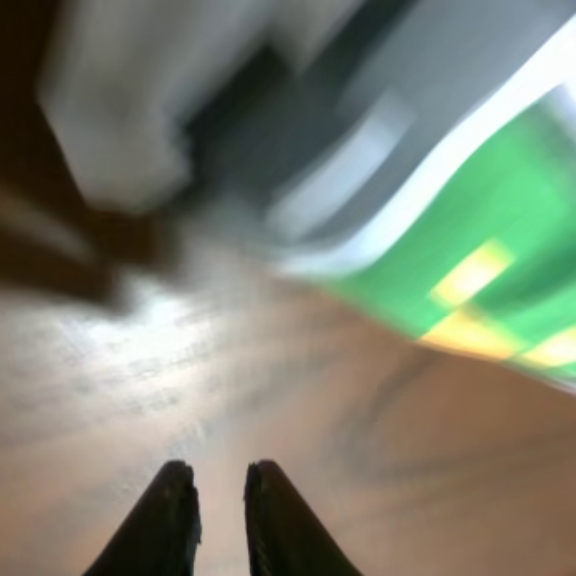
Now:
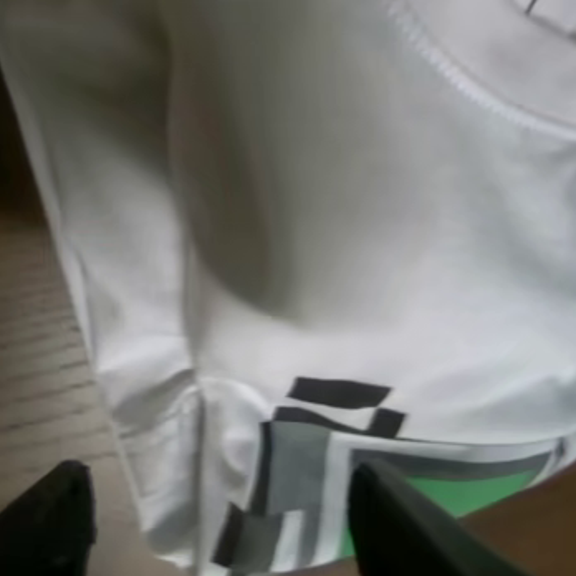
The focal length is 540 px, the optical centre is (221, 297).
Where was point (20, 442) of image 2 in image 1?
out of view
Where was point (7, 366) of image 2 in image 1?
out of view
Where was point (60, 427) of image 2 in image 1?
out of view
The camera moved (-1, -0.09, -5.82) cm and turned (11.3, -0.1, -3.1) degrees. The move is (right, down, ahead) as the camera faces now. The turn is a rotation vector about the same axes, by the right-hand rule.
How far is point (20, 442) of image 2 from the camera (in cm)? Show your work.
Same point in image 1: out of view, so can't triangulate
Estimated depth ≈ 15.9 cm
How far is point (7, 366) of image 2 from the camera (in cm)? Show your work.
Same point in image 1: out of view, so can't triangulate
Estimated depth ≈ 14.9 cm
